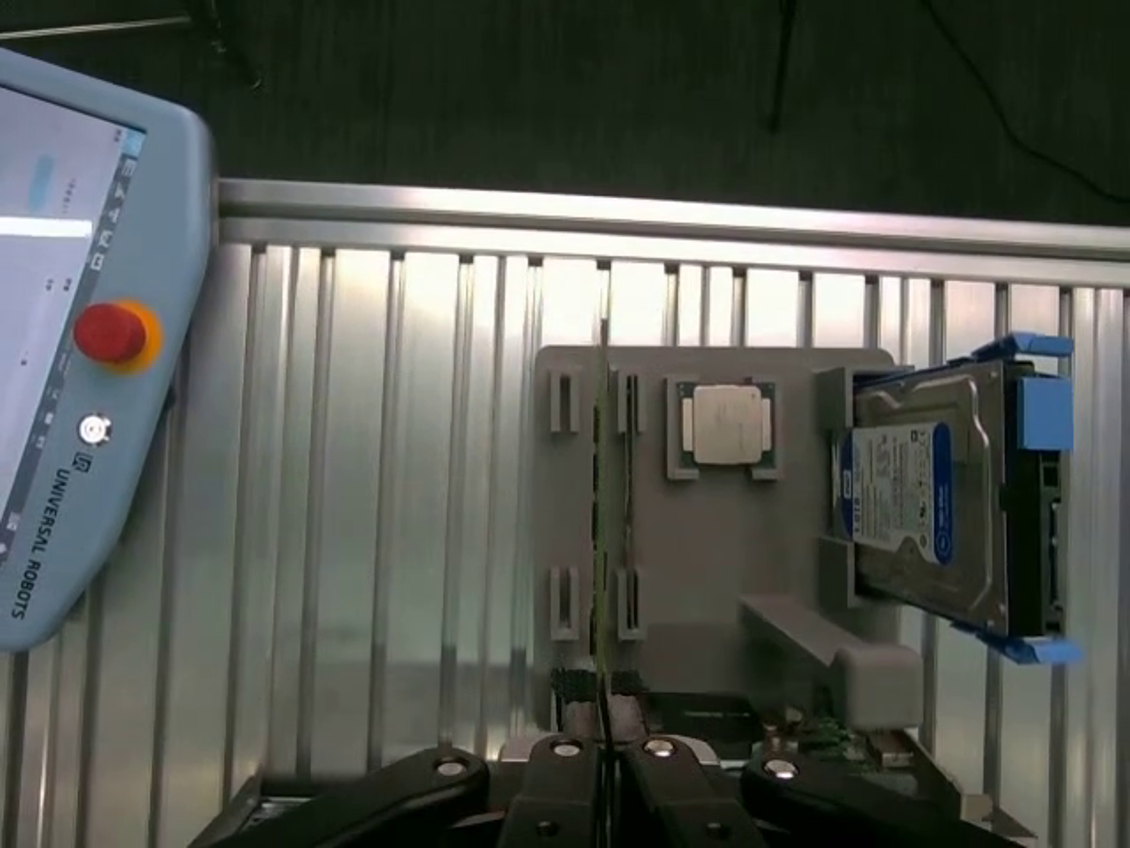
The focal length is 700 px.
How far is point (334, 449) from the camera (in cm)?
39.5
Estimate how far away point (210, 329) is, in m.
0.394
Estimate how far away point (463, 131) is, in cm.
125.0
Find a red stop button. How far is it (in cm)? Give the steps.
Location: (112, 336)
Edge pixels: (105, 363), (115, 304)
Apparent span = sqrt((115 - 105)^2 + (363 - 304)^2) = 60 px
True span: about 2.9 cm
Distance from the camera = focal length * true span / apparent span = 700 * 2.9 / 60 = 33.8 cm
